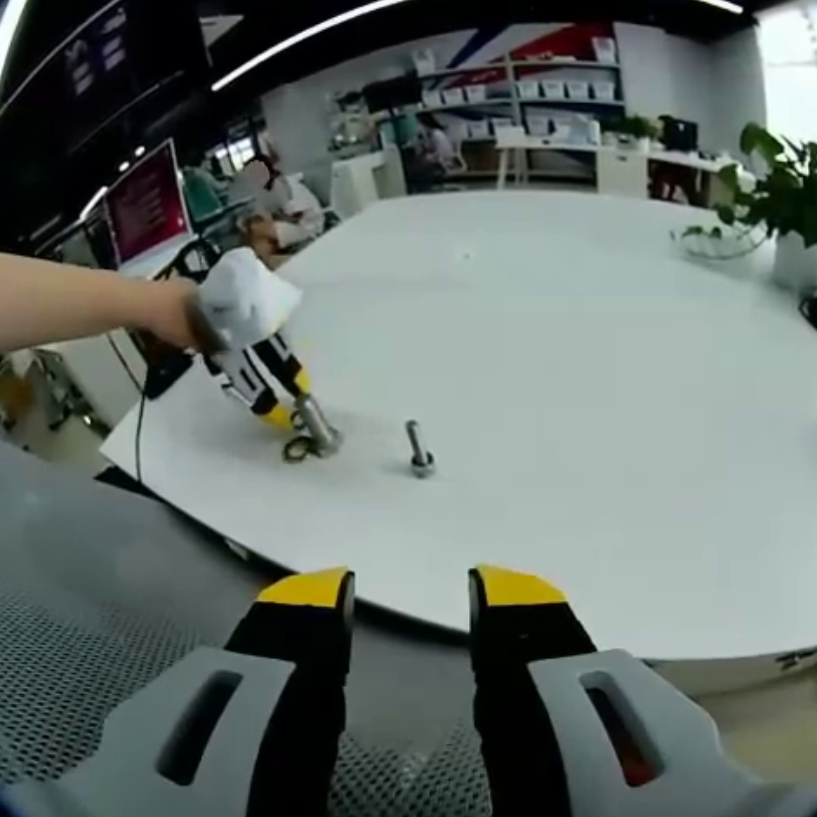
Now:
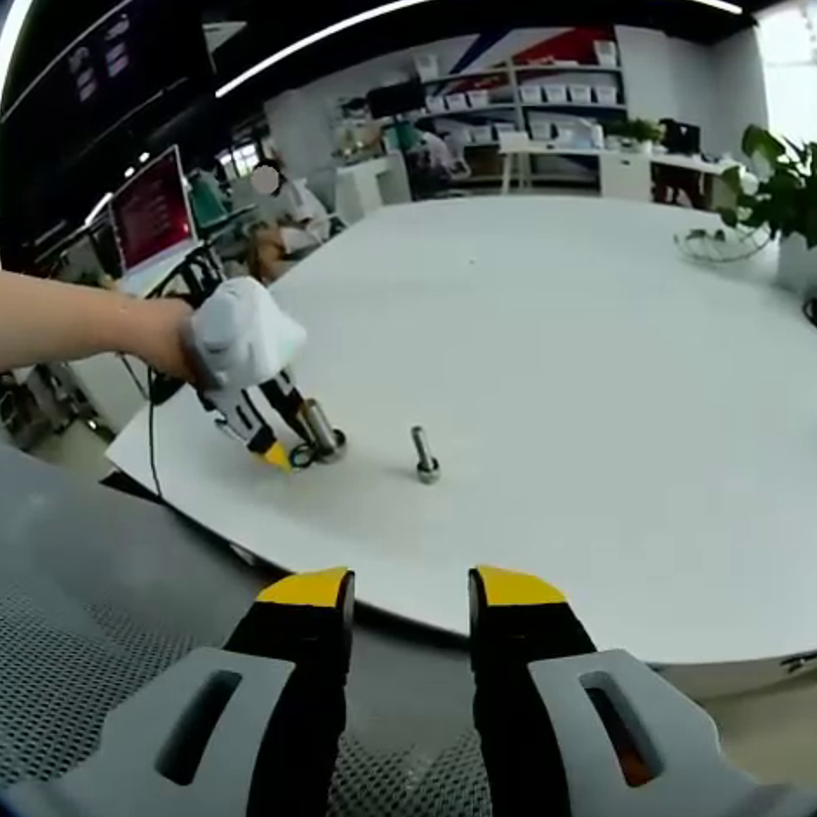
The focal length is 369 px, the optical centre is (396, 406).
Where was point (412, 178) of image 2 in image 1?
[408, 172]
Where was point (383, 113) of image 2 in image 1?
[379, 108]
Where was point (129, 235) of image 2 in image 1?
[124, 229]
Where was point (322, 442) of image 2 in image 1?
[317, 436]
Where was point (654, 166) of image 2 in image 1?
[651, 162]
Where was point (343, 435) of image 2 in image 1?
[337, 431]
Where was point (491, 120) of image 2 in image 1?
[487, 115]
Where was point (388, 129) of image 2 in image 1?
[384, 123]
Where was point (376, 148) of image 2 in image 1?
[372, 142]
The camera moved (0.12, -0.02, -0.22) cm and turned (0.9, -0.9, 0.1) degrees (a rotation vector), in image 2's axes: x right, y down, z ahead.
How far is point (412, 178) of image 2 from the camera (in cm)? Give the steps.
Match in image 1: (408, 172)
Lens distortion: too large to triangulate
Estimated depth ≈ 371.3 cm
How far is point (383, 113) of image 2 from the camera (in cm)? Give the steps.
Match in image 1: (379, 108)
Lens distortion: too large to triangulate
Estimated depth ≈ 306.1 cm
